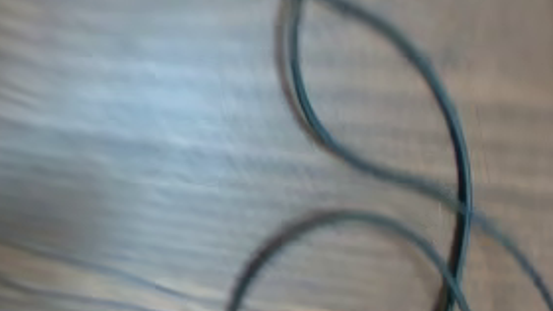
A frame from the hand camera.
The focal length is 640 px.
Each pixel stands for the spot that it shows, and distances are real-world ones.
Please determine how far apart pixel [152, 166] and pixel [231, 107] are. 3.7 cm
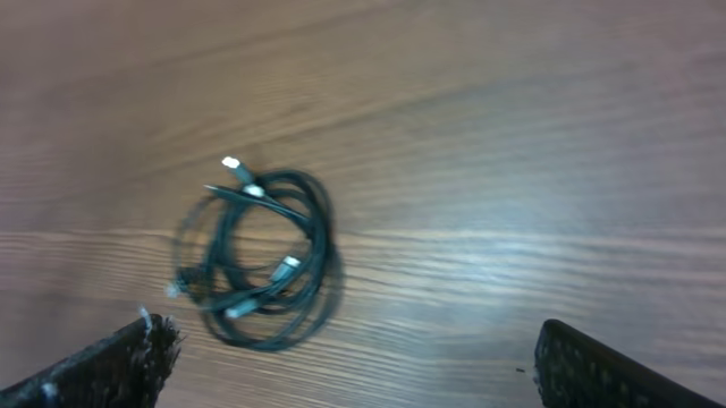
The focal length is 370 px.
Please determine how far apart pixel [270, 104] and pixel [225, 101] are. 5.9 cm
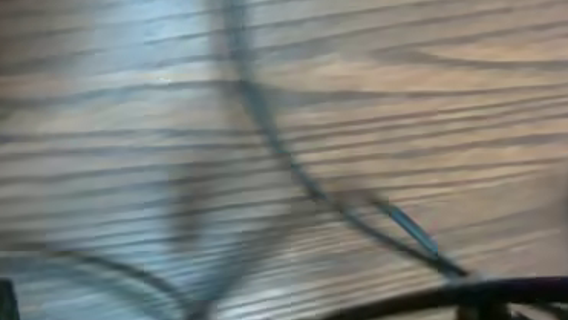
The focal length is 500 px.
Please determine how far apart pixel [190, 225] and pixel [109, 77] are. 5.4 cm
